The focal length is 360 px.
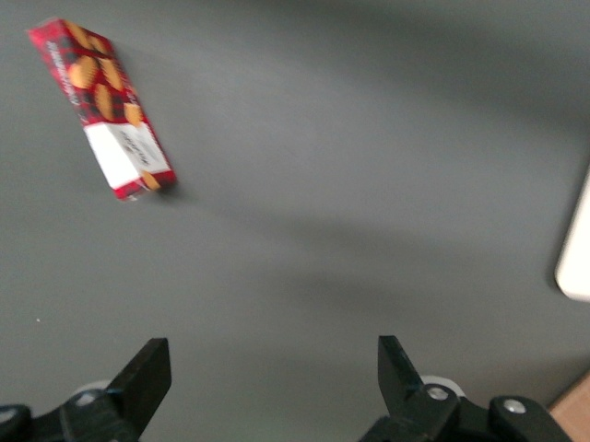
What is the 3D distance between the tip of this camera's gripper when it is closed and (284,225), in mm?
390

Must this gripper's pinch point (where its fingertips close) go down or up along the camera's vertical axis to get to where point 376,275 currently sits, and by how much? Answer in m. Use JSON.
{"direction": "down", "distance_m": 0.027}

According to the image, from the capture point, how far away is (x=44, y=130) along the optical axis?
524 millimetres

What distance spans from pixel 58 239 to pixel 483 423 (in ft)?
2.084

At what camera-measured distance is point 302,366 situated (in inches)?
23.93

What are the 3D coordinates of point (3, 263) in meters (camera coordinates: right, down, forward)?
(-0.476, 0.062, 0.575)

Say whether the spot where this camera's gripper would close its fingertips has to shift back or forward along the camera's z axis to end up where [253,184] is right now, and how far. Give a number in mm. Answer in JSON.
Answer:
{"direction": "forward", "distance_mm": 373}

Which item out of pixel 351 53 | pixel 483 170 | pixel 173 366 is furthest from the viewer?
pixel 173 366

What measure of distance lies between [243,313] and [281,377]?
0.134 meters

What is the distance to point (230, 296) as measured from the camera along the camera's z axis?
0.580 m

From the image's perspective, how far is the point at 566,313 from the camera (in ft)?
1.888

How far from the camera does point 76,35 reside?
0.423 metres

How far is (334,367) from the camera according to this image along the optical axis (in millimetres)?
608

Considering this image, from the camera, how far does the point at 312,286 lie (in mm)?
573

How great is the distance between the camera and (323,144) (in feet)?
1.708

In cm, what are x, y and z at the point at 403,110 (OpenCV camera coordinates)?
(15.0, -16.4, 50.7)

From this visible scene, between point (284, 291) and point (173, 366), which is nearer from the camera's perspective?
point (284, 291)

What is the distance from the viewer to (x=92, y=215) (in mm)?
553

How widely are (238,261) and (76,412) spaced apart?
0.469 metres

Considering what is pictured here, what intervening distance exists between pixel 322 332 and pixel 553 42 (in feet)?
1.759

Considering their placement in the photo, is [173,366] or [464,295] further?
[173,366]

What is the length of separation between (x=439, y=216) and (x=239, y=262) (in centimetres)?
31.7

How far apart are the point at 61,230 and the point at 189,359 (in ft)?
0.966

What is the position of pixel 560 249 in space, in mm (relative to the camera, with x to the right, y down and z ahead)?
(408, 36, 550)

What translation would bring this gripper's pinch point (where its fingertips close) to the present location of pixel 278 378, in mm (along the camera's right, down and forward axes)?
(-20, 210, 451)

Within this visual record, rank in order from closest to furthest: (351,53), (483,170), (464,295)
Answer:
(351,53), (483,170), (464,295)

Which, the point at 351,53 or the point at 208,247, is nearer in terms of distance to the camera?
the point at 351,53
